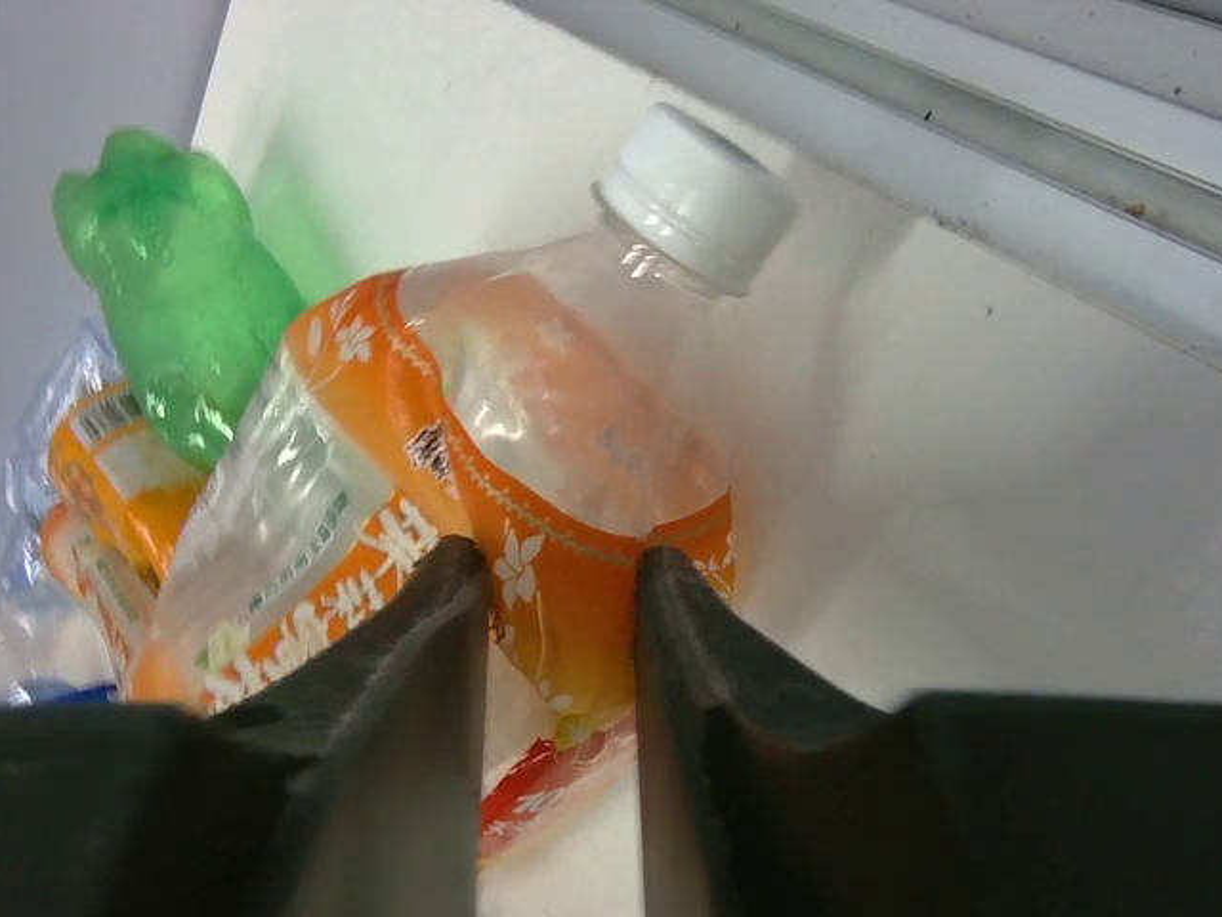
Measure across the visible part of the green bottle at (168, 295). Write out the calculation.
Physical span ≈ 6.1 cm
Edges: (107, 332), (260, 242)
Span in pixels = √((260 − 107)² + (332 − 242)²) = 178 px
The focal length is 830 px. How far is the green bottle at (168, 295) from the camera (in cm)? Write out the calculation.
Distance = focal length × physical span / span in pixels = 830 × 6.1 / 178 = 28.4 cm
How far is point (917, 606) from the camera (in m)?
0.153
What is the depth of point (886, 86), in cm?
17.6
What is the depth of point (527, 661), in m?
0.130
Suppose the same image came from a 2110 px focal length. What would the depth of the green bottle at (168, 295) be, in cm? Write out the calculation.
Distance = focal length × physical span / span in pixels = 2110 × 6.1 / 178 = 72.3 cm
